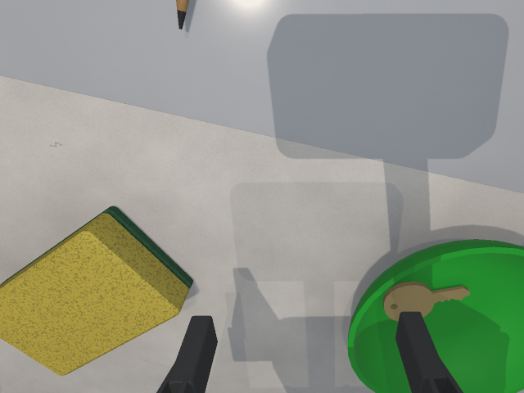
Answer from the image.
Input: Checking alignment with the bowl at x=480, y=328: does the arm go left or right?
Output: right
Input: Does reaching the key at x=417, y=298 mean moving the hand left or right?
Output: right
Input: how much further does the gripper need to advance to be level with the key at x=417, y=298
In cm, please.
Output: 4
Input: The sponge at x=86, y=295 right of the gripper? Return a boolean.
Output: False
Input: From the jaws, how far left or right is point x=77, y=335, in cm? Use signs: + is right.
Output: -12
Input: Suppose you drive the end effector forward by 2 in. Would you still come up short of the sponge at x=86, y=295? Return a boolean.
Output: False
